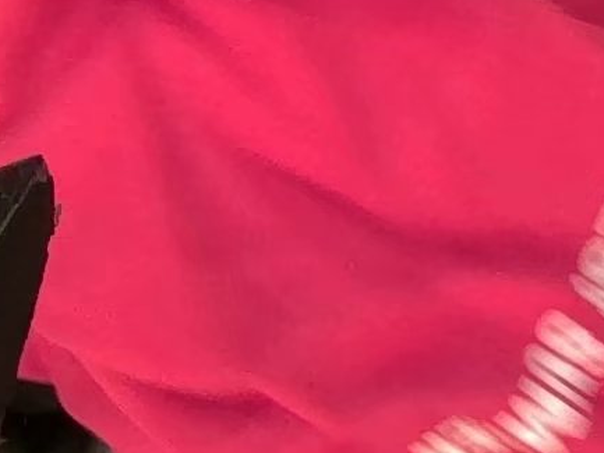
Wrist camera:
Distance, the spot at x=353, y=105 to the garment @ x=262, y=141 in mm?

The segment joining the spot at x=353, y=105 and the garment @ x=262, y=141 has a length of 20 millimetres.

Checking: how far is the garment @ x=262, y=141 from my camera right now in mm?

Along the camera's viewing axis, the garment @ x=262, y=141 is 186 millimetres out.

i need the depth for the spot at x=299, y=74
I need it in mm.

The range from the camera to the spot at x=299, y=74 is 184 millimetres.

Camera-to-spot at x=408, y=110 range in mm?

From the viewpoint of this photo, the spot at x=408, y=110 is 188 millimetres away.

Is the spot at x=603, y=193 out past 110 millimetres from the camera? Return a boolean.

True

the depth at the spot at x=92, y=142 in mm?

From the viewpoint of this photo, the spot at x=92, y=142 is 186 millimetres away.

